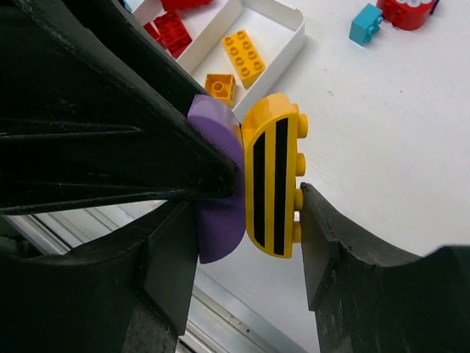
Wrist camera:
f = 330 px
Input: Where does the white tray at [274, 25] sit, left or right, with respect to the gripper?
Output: Right.
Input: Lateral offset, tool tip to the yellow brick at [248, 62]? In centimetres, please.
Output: Left 1.4 centimeters.
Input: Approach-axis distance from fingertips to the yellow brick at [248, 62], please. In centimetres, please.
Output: 24.1 centimeters.
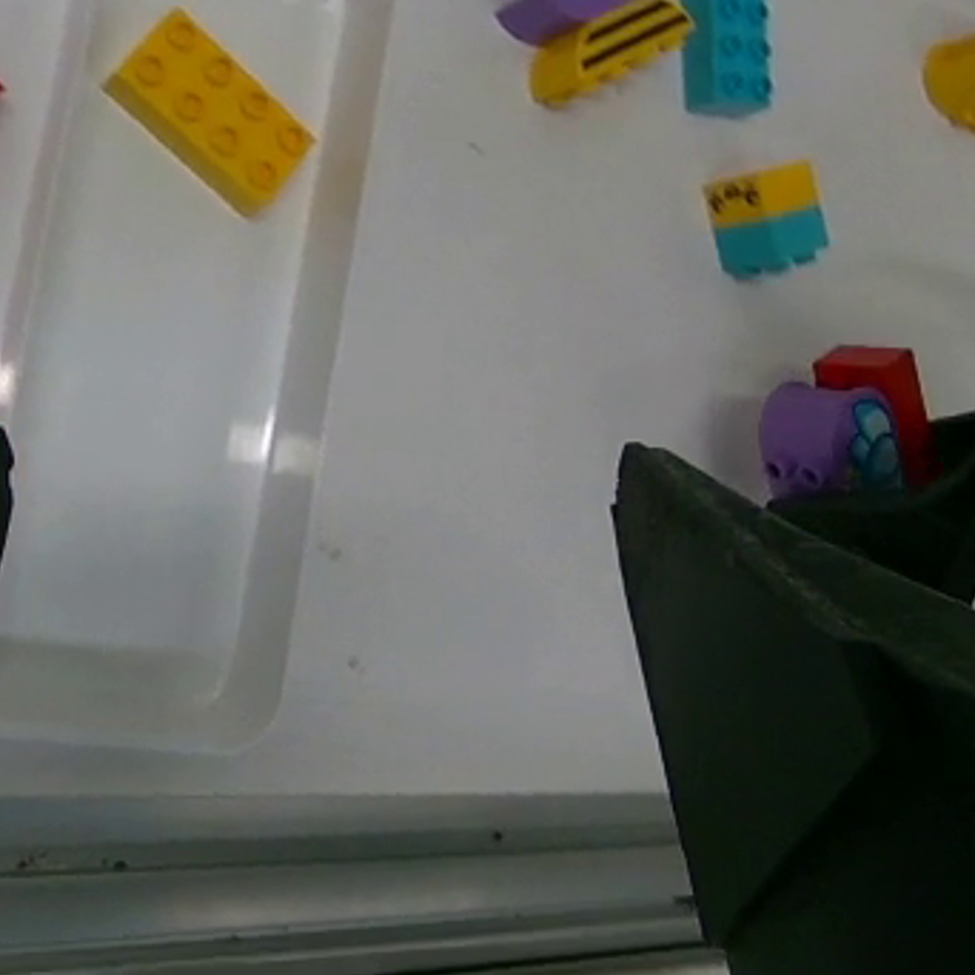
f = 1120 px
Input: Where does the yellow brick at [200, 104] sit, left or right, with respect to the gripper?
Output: Left.
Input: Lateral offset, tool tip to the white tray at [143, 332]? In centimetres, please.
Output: Left 6.2 centimeters.
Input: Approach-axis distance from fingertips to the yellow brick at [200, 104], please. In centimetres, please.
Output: 20.0 centimeters.
